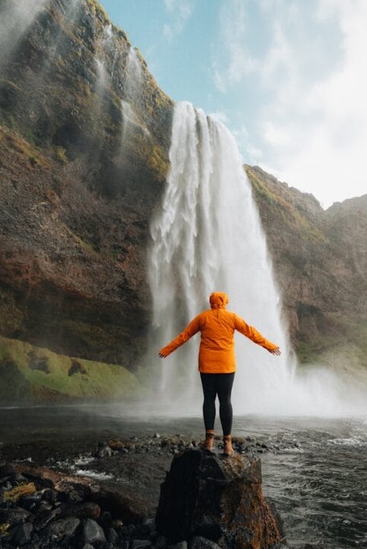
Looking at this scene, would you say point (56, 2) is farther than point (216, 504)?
Yes

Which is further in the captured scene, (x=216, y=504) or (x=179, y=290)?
(x=179, y=290)

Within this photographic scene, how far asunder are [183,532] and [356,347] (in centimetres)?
4794

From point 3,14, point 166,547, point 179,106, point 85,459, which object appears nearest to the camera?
point 166,547

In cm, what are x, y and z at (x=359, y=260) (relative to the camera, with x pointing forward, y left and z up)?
(5554, -2939, 238)

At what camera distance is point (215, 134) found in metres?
39.3

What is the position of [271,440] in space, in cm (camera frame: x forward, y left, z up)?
(1406, -372, -696)

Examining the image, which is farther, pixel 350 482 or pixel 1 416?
pixel 1 416

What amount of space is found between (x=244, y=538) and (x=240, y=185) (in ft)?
130

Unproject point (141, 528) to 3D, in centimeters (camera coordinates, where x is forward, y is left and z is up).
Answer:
(529, 63, -391)

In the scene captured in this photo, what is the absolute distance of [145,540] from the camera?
4.85 m

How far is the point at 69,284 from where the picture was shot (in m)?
30.9

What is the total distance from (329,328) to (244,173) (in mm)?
25671

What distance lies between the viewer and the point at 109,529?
5238mm

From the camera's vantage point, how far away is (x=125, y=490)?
794 centimetres

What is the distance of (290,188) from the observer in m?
71.8

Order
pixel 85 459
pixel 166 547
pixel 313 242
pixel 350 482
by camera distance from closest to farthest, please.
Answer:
pixel 166 547
pixel 350 482
pixel 85 459
pixel 313 242

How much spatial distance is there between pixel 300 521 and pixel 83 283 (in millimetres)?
27814

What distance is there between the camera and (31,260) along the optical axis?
2894 centimetres

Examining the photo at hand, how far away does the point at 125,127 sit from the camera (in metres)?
32.2

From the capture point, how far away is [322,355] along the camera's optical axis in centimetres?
4481

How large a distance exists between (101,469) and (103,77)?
31898mm

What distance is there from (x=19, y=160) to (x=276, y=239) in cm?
3170
